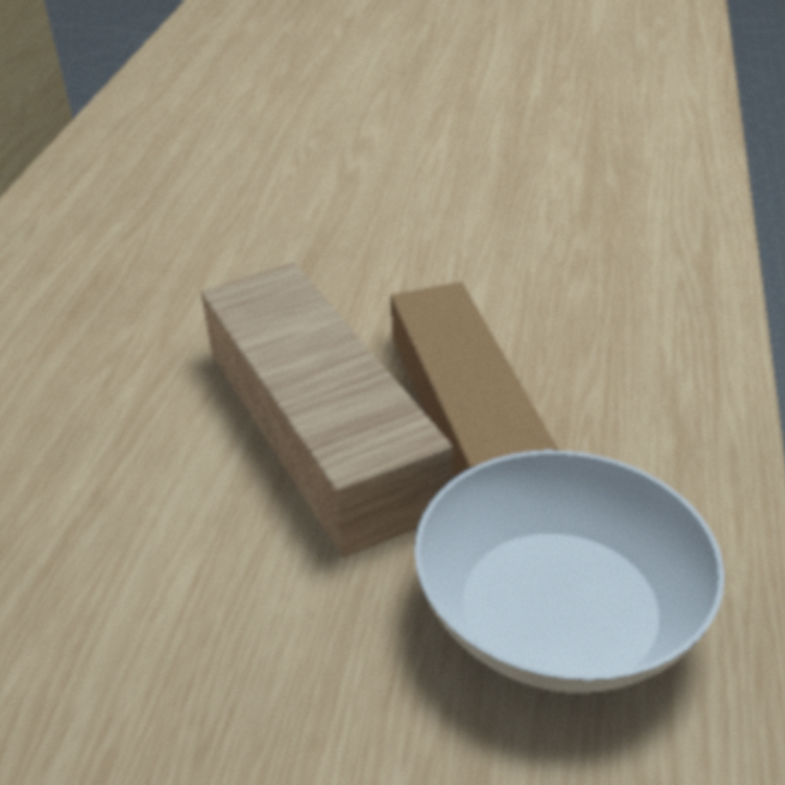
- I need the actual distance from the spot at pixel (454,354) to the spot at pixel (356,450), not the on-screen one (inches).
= 4.4
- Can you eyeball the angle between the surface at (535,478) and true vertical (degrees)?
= 24
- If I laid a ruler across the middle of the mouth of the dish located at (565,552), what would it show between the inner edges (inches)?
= 5.1
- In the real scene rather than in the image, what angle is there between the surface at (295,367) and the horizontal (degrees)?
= 0
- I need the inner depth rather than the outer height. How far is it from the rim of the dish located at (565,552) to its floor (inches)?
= 1.4
